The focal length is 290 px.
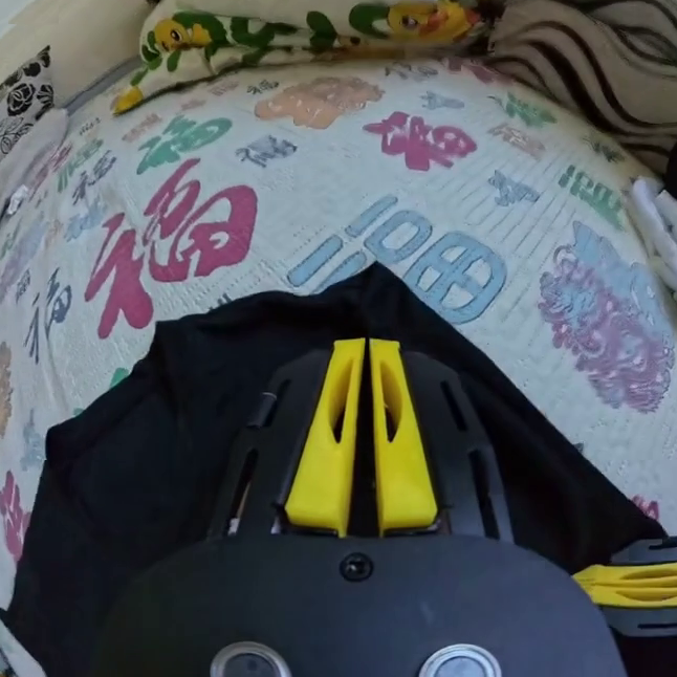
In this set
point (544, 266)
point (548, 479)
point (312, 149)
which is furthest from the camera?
point (312, 149)

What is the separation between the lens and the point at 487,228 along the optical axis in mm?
302

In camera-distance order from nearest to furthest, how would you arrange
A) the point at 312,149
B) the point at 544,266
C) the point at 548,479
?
the point at 548,479 → the point at 544,266 → the point at 312,149

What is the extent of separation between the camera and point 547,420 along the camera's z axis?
0.212 metres

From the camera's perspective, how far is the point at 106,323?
31.1cm

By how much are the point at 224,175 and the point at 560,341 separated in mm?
484

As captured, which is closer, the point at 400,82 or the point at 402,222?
the point at 402,222

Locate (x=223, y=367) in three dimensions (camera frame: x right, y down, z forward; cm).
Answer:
(-10.5, 2.6, 25.9)

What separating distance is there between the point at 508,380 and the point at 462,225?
0.183 meters

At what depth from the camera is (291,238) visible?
316 mm

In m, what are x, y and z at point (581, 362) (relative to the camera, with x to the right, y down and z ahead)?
(0.247, 0.025, 0.237)

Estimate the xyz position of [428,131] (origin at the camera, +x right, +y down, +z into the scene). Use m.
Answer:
(0.136, -0.330, 0.385)

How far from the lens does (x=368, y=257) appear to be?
0.296 m

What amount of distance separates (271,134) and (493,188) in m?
0.357

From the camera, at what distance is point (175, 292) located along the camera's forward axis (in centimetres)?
30.9

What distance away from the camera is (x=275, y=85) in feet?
1.668

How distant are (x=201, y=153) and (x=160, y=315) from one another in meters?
0.315

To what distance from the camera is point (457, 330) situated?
0.260m

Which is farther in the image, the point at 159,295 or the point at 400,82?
the point at 400,82

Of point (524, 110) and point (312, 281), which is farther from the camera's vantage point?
point (524, 110)

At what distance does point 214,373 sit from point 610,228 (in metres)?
0.548

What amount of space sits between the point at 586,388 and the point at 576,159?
1.434 ft

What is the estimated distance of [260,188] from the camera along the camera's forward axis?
1.175 ft
